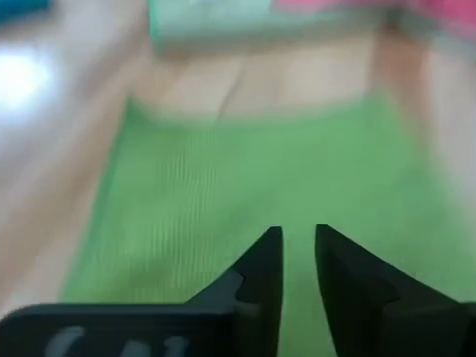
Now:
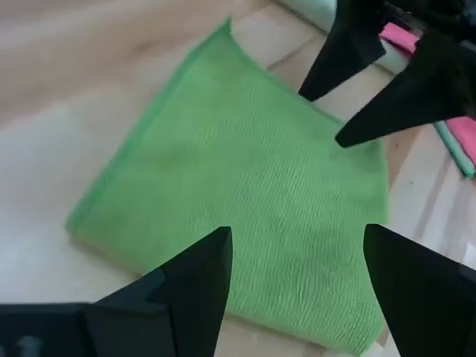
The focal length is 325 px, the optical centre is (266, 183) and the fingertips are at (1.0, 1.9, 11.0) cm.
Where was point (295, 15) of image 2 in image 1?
[214, 59]
